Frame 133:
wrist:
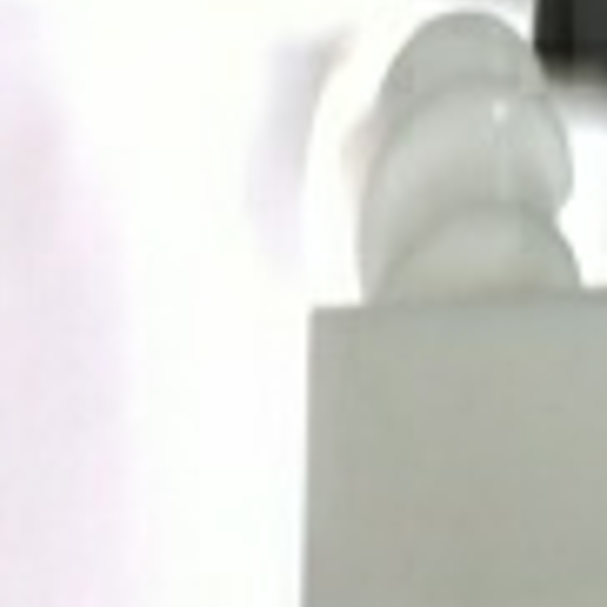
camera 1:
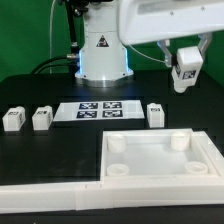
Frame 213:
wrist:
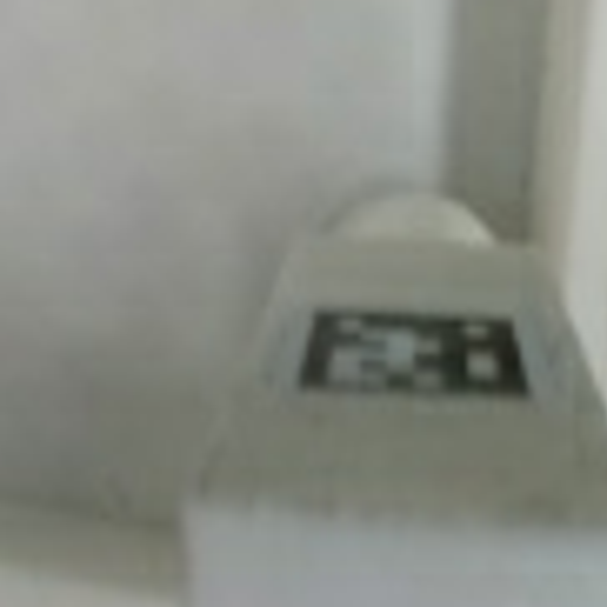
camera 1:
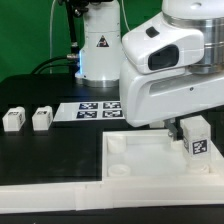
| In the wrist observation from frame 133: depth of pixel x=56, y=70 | 0.24 meters |
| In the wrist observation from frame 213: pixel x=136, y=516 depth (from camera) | 0.16 meters |
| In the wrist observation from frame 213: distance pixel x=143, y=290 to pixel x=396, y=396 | 0.08 meters |
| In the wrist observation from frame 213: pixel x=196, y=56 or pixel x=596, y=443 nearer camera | pixel x=596, y=443 |
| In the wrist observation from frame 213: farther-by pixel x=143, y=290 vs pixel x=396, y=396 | 0.08 meters |
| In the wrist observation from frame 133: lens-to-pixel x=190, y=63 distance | 0.24 meters |
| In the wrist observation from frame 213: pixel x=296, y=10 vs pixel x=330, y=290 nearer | pixel x=330, y=290 |
